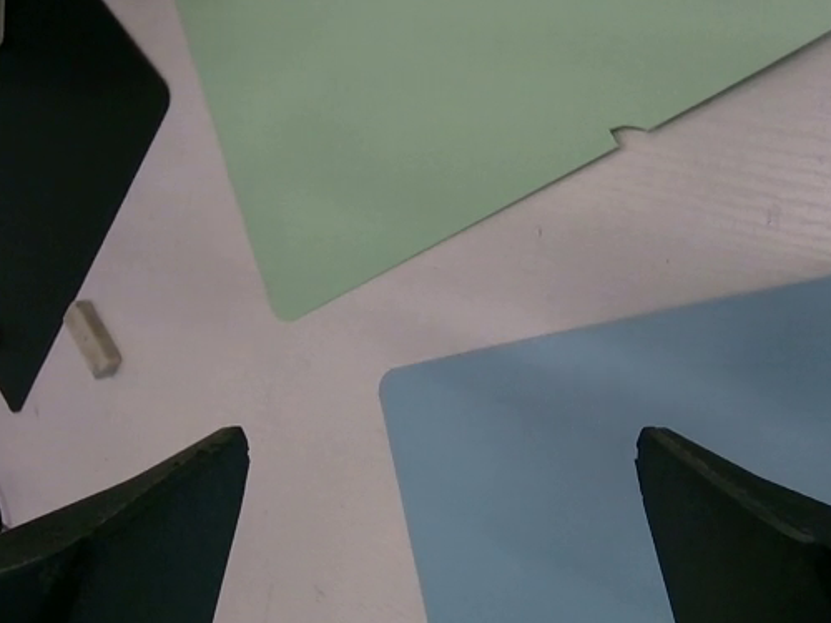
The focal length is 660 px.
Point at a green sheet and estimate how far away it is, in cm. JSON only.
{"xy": [507, 105], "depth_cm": 27.3}
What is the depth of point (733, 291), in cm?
23.4
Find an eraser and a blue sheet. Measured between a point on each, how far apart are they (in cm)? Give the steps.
Eraser: pixel (92, 339), depth ≈ 43.3 cm
Blue sheet: pixel (574, 470), depth ≈ 27.2 cm
Gap in the image plane ≈ 29.5 cm
Depth gap = 43.3 − 27.2 = 16.1 cm
Distance = √(gap in the image plane² + depth gap²) = √(29.5² + 16.1²) = 33.6 cm
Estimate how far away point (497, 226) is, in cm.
28.1
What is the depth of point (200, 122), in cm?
37.4
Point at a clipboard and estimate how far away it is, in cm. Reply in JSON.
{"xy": [42, 155], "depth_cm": 46.3}
